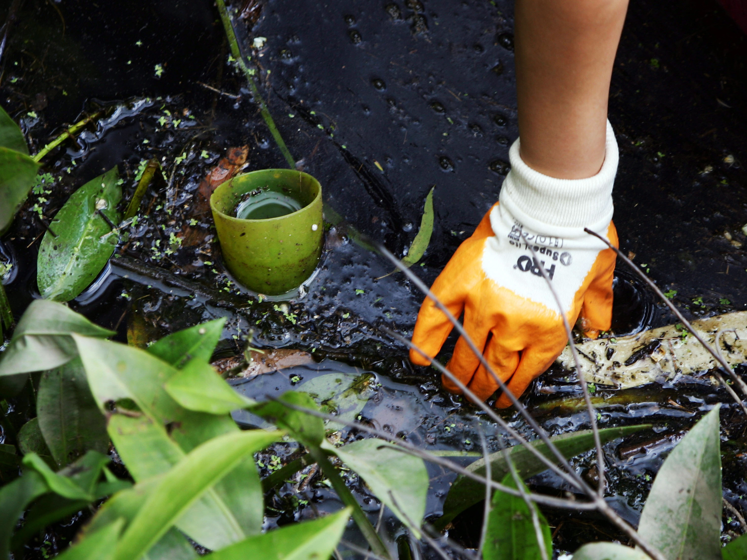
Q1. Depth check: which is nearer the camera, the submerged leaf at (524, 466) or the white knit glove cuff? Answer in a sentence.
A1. The nearer to the camera, of the submerged leaf at (524, 466) and the white knit glove cuff, is the submerged leaf.

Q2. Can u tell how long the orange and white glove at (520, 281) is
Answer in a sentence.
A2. Tip to tip, the orange and white glove at (520, 281) measures about 9.6 in.

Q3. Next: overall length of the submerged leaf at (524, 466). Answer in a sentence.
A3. Lengthwise, the submerged leaf at (524, 466) comes in at around 5.4 in.

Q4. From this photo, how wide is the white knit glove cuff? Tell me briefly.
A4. The white knit glove cuff measures 3.5 in across.

